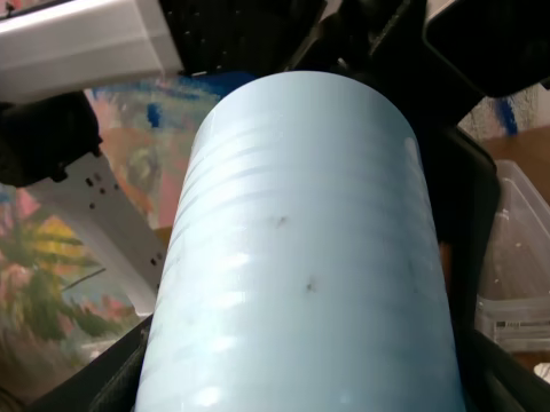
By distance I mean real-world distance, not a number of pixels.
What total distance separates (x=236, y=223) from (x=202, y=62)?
0.577 feet

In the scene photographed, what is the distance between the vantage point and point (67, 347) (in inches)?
57.53

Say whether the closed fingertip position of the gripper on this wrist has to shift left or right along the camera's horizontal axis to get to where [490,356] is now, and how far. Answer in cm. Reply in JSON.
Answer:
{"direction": "right", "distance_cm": 3.6}

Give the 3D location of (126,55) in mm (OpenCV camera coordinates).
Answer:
(-92, -95, 240)

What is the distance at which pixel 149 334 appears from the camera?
0.09m

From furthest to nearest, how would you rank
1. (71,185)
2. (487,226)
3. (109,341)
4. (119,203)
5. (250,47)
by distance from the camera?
1. (109,341)
2. (119,203)
3. (71,185)
4. (250,47)
5. (487,226)

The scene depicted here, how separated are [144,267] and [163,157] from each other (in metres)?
0.64

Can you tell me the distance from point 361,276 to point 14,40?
304mm

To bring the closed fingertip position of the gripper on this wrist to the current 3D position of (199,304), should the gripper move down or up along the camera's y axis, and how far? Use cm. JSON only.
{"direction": "up", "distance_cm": 1.7}

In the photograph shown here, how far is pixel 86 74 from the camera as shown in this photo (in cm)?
26.3

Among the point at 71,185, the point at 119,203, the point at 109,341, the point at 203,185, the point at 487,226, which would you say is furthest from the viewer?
the point at 109,341

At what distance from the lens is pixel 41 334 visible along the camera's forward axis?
1.44m

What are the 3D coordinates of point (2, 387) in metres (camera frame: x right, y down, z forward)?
(-1.101, 0.739, 1.603)

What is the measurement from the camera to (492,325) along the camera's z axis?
0.41 metres

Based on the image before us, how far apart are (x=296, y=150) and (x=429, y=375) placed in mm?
48

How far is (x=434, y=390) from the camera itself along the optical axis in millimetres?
59

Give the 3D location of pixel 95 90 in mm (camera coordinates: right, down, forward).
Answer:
(-429, -278, 927)

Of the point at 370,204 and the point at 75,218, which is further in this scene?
the point at 75,218

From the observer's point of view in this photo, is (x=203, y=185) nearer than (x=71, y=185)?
Yes

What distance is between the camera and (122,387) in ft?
0.26

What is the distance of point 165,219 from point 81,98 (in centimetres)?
76.4

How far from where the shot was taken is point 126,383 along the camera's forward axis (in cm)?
8.0

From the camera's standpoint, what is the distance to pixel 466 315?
114 mm

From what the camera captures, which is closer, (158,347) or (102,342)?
(158,347)

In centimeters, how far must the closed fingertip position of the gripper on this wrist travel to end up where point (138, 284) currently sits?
35.4

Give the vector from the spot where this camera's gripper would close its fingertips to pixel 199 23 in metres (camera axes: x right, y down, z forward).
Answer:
(-0.049, -0.135, 0.112)

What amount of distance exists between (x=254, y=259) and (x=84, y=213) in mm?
347
